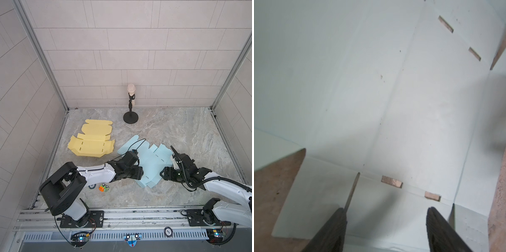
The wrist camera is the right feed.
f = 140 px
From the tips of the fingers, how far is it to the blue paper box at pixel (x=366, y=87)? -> 8.4 centimetres
